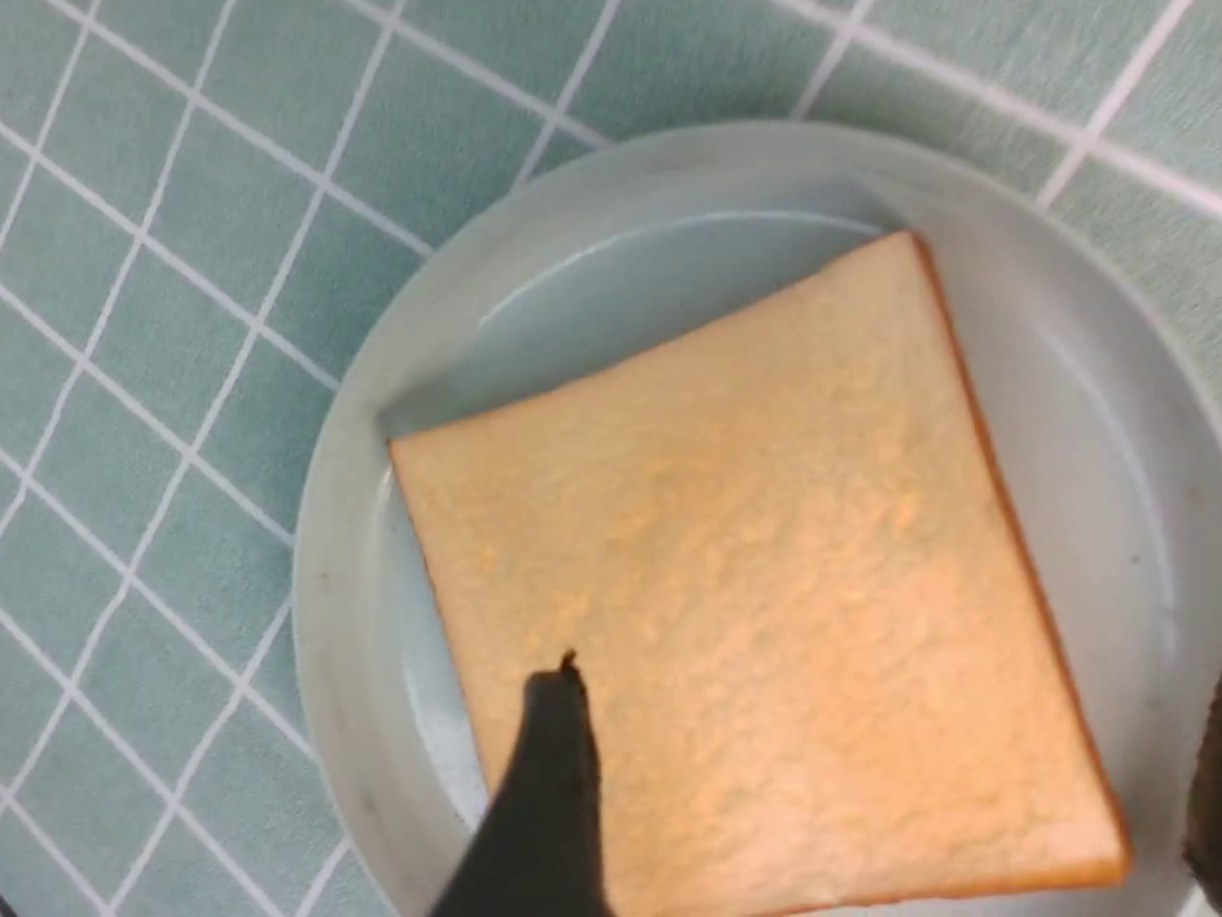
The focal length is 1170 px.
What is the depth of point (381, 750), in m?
0.292
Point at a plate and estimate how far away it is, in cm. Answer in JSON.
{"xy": [682, 222], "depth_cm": 25.8}
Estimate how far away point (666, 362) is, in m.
0.230
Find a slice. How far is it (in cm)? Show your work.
Location: (722, 520)
Endpoints: (477, 740), (1023, 551)
Size in the image = sqrt((1023 - 477)**2 + (740 - 551)**2) = 578 px
Real size ~ 11.3 cm
Distance = focal length * real size / size in the image = 1170 * 11.3 / 578 = 22.9 cm
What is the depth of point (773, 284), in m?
0.244
